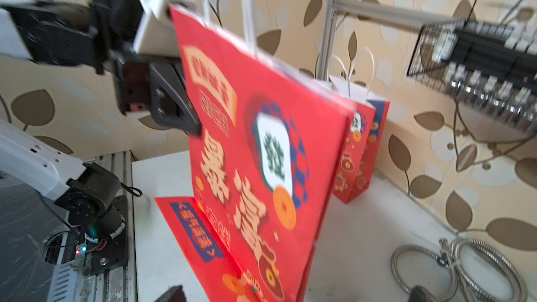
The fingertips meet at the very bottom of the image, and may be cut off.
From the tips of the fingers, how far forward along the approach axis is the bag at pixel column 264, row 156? About 0.072 m along the axis.
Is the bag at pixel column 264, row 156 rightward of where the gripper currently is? No.
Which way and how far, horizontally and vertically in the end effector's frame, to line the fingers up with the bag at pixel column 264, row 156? Move 0.023 m to the left and 0.034 m up.
